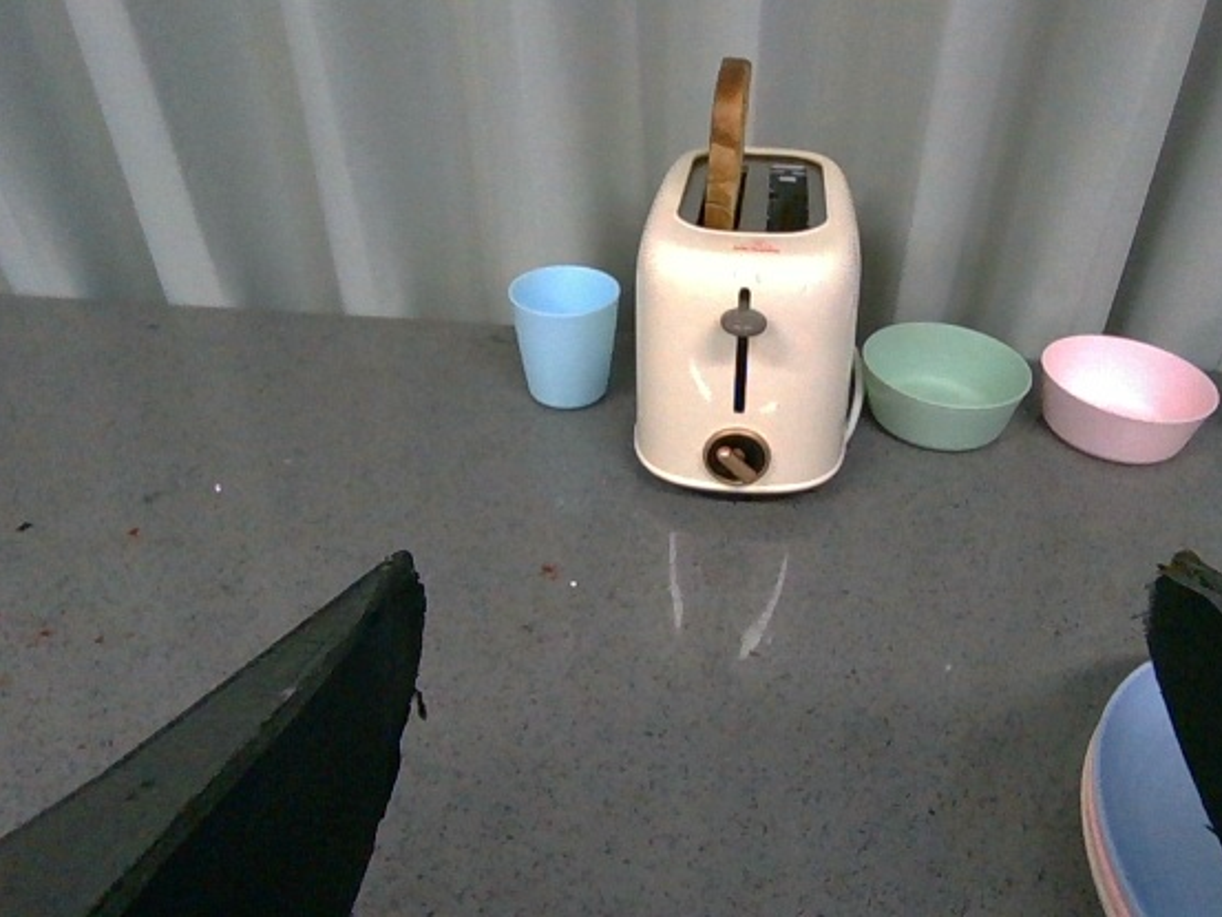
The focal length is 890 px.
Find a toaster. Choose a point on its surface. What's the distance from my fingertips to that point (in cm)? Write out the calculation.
Where the fingertips would meet: at (781, 586), depth ≈ 10.2 cm
Toaster: at (745, 310), depth ≈ 47.0 cm
Forward = object depth - fingertip depth = 47.0 - 10.2 = 36.8 cm
Right of the fingertips ≈ 1.3 cm
Down from the fingertips ≈ -6.9 cm
Total distance = √(forward² + right² + down²) = √(36.8² + 1.3² + (-6.9)²) = 37.5 cm
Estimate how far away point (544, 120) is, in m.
0.641
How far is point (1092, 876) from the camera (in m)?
0.358
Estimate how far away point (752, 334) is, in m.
0.465
